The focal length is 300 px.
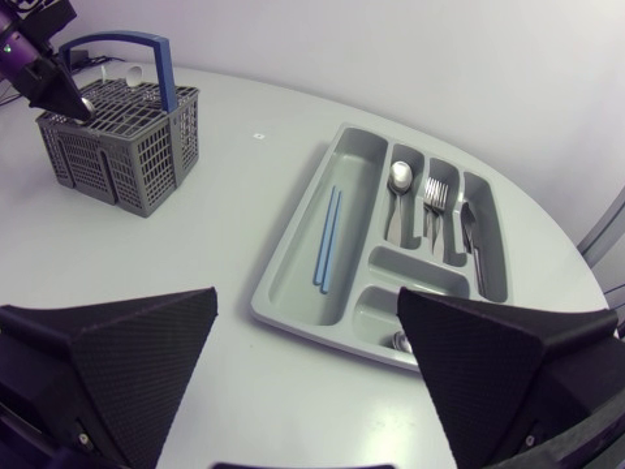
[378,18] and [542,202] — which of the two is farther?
[542,202]

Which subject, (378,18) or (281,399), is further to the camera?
(378,18)

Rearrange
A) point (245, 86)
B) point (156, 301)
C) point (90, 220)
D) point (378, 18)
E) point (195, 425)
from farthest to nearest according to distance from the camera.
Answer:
point (245, 86) → point (378, 18) → point (90, 220) → point (195, 425) → point (156, 301)

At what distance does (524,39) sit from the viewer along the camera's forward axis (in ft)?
1.373

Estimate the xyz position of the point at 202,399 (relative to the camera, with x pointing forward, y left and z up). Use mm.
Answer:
(217, 95, -145)

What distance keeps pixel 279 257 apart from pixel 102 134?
0.804 feet

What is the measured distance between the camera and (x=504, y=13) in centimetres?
39.8

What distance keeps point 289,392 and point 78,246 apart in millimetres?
299

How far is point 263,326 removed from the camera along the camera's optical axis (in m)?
0.278

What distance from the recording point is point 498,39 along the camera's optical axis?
0.447 m

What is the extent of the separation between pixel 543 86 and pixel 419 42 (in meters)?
0.322

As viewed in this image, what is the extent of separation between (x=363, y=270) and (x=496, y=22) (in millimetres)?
612

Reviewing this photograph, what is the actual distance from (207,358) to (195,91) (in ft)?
1.086

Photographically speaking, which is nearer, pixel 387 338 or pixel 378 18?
pixel 387 338

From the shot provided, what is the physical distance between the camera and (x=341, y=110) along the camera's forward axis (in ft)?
2.124

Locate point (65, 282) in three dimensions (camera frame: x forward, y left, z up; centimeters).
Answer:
(25.0, 28.2, -5.9)

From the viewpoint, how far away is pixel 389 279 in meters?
0.330

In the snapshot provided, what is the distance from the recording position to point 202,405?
0.699ft

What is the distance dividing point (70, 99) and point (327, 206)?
36.2cm

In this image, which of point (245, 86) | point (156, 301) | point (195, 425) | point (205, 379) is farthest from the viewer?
point (245, 86)

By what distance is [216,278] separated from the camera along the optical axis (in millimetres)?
304

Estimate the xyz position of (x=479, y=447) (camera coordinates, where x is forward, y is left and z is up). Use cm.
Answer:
(5.0, -4.1, -5.3)

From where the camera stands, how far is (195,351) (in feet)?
0.281
